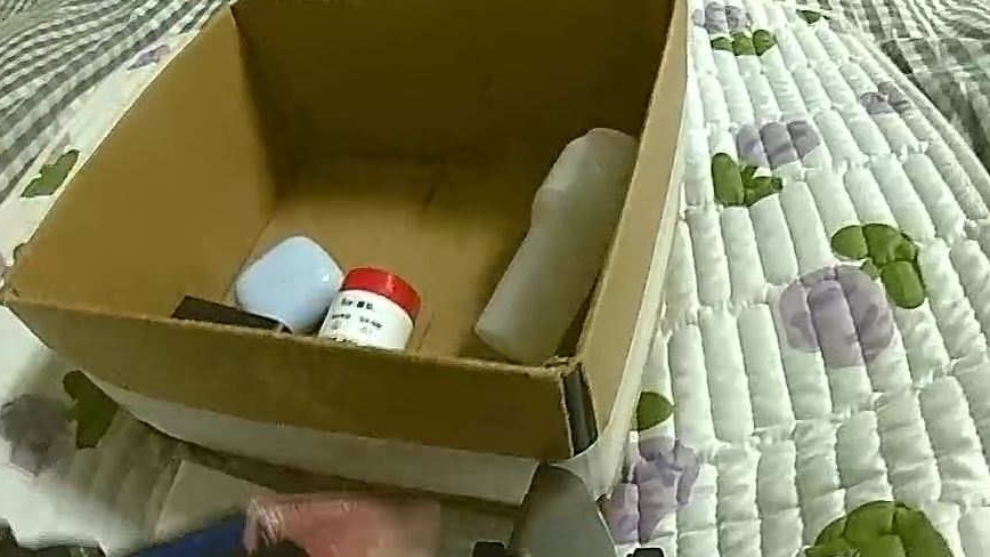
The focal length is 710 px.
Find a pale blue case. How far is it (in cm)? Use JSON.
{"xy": [284, 285], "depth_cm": 29.5}
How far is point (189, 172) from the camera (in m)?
0.29
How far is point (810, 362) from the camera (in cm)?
25.0
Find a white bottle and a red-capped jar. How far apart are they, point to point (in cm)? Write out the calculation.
White bottle: pixel (558, 245), depth ≈ 27.2 cm
Red-capped jar: pixel (372, 311), depth ≈ 27.6 cm
Gap across the image ≈ 7.9 cm
Depth gap = 27.6 - 27.2 = 0.4 cm
Distance = √(gap across the image² + depth gap²) = √(7.9² + 0.4²) = 7.9 cm
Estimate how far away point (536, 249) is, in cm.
27.4
